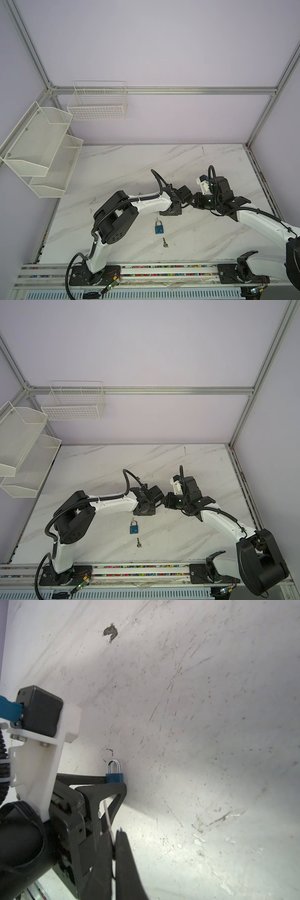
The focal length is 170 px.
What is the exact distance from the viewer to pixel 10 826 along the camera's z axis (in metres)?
0.107

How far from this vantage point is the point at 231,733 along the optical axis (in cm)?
16.6

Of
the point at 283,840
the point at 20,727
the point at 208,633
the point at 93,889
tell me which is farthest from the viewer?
the point at 208,633

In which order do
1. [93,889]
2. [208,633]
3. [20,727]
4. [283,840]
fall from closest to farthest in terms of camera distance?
[93,889]
[20,727]
[283,840]
[208,633]

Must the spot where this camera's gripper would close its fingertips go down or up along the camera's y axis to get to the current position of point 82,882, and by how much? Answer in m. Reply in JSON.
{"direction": "down", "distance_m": 0.047}

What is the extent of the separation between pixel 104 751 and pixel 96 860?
174 millimetres

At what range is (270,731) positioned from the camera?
0.507 feet

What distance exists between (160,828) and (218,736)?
0.106 meters

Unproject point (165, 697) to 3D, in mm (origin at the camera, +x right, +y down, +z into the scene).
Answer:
(15, -55, 195)

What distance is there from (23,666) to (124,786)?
439mm

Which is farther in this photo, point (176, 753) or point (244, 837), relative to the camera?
point (176, 753)

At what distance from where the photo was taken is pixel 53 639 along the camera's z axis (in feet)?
1.040

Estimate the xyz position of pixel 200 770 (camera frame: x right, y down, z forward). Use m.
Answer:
(0.045, 0.018, 0.176)

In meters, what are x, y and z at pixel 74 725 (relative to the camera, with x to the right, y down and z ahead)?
(-0.061, -0.018, 0.127)

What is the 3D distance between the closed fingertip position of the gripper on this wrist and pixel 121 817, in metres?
0.127

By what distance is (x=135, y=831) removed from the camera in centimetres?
20.5

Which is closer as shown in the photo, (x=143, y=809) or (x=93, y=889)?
(x=93, y=889)

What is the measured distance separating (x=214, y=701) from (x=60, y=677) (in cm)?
28.0

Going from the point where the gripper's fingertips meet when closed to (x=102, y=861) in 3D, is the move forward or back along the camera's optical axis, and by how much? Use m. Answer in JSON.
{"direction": "back", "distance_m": 0.023}

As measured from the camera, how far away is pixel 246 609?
165 millimetres

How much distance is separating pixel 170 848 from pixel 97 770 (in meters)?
0.129

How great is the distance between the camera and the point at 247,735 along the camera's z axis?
6.34 inches

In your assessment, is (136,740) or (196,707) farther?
(136,740)

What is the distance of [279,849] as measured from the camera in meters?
0.150

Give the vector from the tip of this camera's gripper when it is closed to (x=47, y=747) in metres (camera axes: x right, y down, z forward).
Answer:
(-0.056, -0.049, 0.023)

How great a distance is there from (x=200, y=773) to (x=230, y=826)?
4.6 centimetres

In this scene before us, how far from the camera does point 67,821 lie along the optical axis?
0.111 m
